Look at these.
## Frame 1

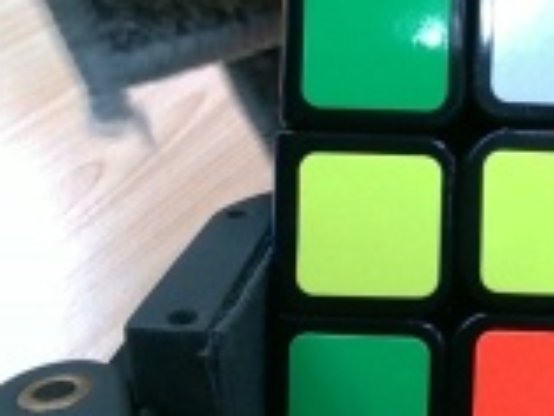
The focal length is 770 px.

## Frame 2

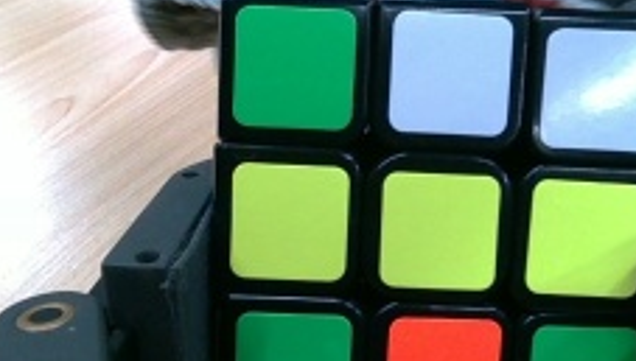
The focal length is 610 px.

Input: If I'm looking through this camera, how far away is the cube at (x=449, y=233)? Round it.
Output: 8 centimeters
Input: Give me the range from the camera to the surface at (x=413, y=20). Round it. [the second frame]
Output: 8 centimeters
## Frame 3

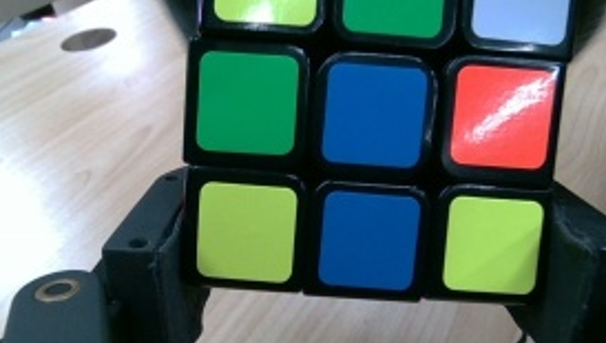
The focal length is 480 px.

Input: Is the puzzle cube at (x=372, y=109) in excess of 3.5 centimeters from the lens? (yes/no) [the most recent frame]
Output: Yes
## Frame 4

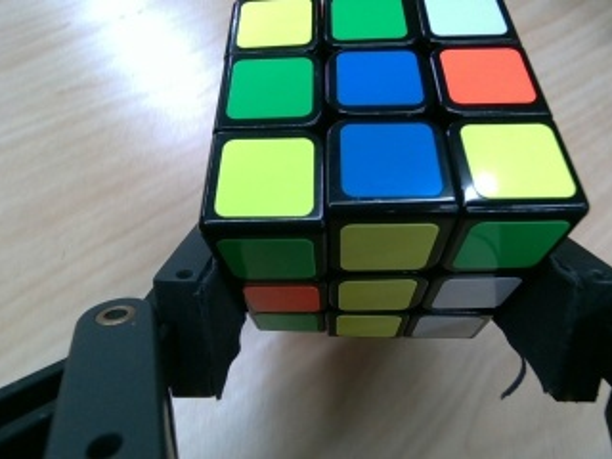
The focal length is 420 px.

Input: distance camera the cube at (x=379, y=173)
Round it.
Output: 6 centimeters
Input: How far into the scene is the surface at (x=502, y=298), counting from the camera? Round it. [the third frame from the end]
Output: 8 centimeters
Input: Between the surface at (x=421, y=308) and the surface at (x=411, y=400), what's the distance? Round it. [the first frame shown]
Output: 1 centimeter
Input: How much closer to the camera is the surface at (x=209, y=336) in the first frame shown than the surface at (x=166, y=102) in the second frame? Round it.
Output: 19 centimeters
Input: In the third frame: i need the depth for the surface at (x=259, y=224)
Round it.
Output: 8 centimeters
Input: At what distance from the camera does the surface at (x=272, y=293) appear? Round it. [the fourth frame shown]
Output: 8 centimeters
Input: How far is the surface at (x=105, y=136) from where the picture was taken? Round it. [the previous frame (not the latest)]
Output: 30 centimeters
